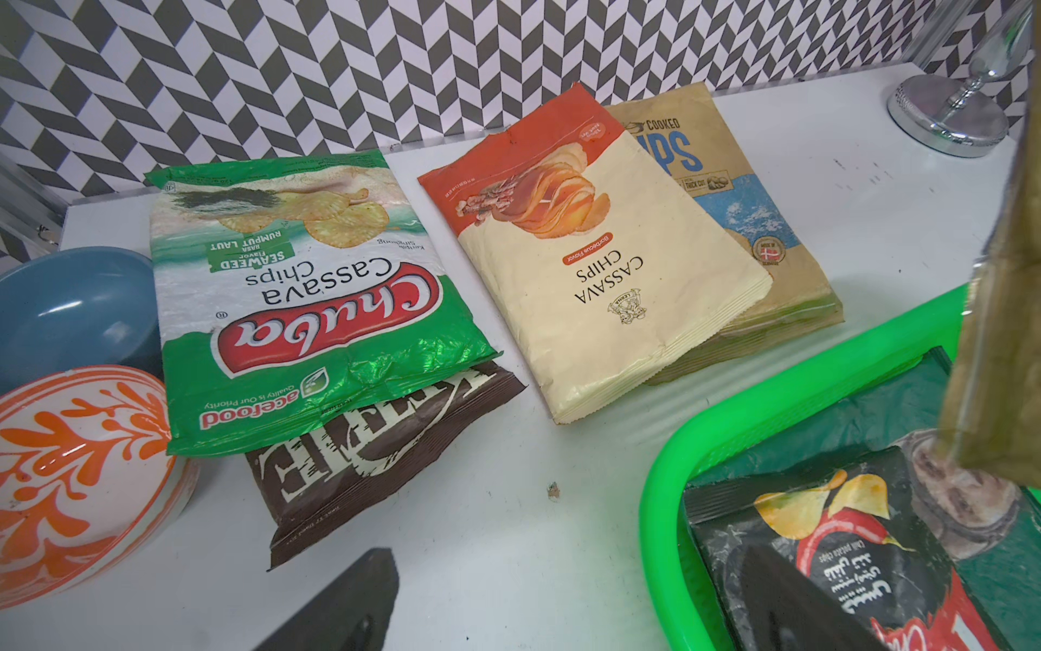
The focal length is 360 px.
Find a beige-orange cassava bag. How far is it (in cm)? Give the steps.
Pixel: (616, 276)
Endpoints: (496, 301), (682, 189)
Size in the image = √((682 - 496)² + (301 - 189)²) = 217 px
Actual size ≈ 18.7 cm
Depth = focal length · actual size / size in the image = 360 · 18.7 / 217 = 31.0 cm
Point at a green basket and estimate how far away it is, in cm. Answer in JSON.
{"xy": [764, 410], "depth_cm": 20.0}
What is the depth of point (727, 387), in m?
0.307
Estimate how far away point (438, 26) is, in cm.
35.7
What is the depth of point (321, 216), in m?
0.325
